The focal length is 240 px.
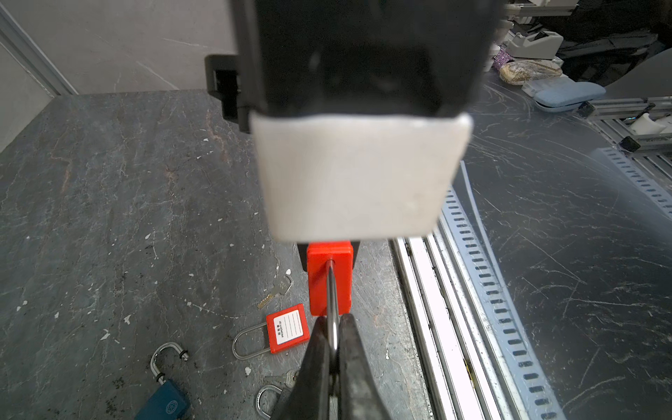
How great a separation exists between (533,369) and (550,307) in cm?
8.2

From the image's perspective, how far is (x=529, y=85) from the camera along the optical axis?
58.1cm

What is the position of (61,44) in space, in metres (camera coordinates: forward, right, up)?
(0.537, -0.627, 0.330)

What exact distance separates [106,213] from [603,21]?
5.657 feet

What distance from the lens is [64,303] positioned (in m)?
0.303

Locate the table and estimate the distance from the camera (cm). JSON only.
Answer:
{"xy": [109, 182], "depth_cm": 41.7}

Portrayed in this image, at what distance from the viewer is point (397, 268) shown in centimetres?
35.1

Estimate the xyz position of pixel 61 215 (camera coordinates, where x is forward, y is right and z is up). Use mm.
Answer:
(377, -439, -26)

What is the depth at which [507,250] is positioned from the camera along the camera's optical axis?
35.1cm

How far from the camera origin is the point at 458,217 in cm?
38.4

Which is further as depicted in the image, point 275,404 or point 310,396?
point 275,404

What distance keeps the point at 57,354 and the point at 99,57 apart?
62.2cm

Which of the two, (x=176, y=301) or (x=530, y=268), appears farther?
(x=530, y=268)

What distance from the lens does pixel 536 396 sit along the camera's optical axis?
25.6 centimetres

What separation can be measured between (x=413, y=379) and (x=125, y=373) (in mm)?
323

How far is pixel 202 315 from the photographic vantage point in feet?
0.978

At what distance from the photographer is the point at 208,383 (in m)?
0.260

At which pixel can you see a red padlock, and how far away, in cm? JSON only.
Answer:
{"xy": [329, 280], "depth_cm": 9.7}

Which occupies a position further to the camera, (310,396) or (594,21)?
(594,21)
